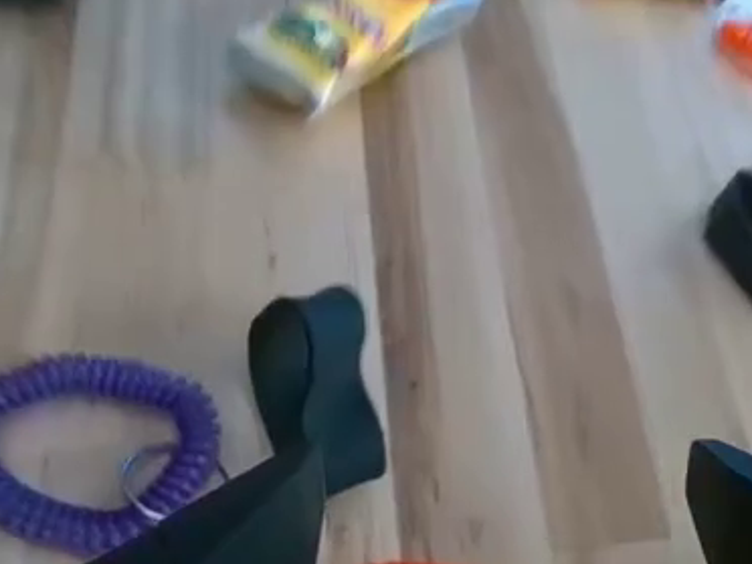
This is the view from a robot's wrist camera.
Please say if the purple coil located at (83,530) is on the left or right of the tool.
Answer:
Left.
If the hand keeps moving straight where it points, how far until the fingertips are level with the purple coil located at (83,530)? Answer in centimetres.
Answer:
Roughly 2.2 centimetres.
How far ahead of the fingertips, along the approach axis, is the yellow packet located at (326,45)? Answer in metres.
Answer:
Roughly 0.125 metres.
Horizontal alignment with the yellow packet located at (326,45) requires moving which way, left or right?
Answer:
Left.
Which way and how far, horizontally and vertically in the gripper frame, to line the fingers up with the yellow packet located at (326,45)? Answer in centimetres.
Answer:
Left 5.1 centimetres and up 7.4 centimetres.
